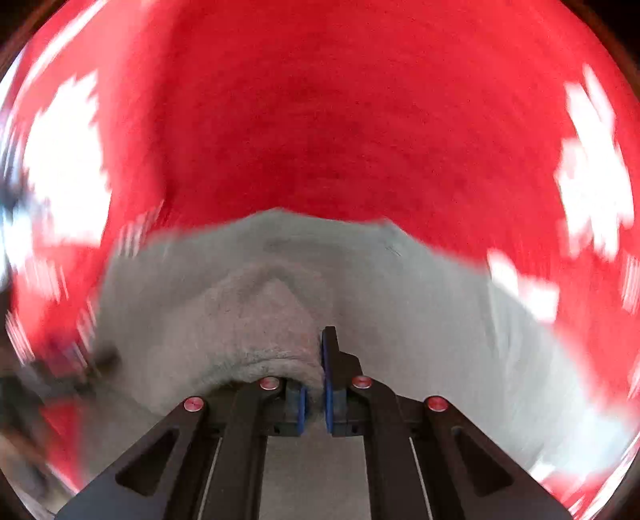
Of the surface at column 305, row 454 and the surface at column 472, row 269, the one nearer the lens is the surface at column 305, row 454.
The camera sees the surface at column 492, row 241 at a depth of 227 millimetres.
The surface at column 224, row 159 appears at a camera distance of 218 millimetres.
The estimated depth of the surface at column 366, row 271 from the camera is 218 millimetres.
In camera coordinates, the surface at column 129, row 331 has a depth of 199 millimetres.
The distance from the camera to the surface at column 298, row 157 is 208 millimetres.
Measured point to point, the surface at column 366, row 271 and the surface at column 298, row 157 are 120 millimetres apart.
